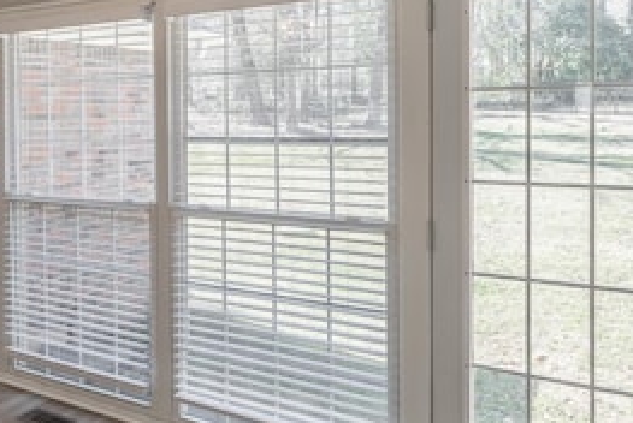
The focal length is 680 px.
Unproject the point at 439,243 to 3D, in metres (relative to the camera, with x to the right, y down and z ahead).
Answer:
(0.44, 0.11, 2.72)

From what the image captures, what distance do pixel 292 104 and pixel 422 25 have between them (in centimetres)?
61

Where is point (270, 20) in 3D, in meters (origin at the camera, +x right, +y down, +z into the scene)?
(-0.21, -0.83, 2.87)

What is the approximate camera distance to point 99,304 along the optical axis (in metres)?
3.49

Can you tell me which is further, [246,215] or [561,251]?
[246,215]

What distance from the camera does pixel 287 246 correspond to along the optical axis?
2.99 metres

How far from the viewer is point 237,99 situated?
2.98 m

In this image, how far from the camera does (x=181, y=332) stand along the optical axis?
328 centimetres

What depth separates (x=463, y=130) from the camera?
8.63 feet

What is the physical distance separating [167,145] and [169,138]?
1.5 inches

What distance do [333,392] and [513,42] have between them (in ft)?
5.11

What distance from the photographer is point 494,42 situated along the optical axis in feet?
8.36

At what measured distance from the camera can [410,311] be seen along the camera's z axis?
2805 mm

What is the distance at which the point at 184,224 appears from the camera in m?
3.20

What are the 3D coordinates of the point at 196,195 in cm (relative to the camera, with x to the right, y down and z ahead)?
(-58, -8, 315)

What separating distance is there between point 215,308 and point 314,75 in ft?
3.83

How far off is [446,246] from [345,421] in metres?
0.86

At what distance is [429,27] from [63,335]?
2460 mm

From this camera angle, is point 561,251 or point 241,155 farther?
point 241,155

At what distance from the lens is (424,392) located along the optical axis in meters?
2.82
